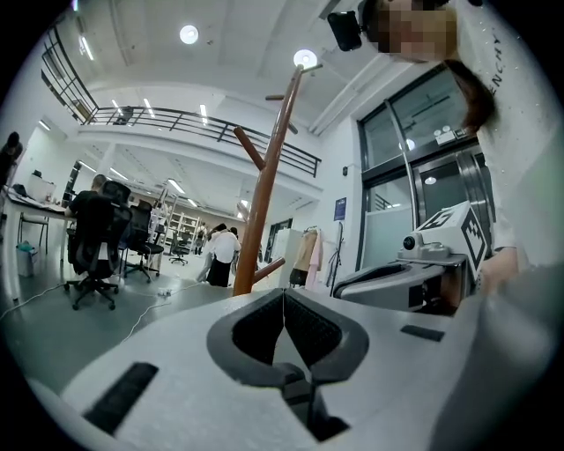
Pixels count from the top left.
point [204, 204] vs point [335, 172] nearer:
Point [335, 172]
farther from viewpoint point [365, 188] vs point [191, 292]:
Point [365, 188]
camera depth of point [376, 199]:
222 centimetres
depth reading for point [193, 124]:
238 centimetres
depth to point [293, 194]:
331 centimetres
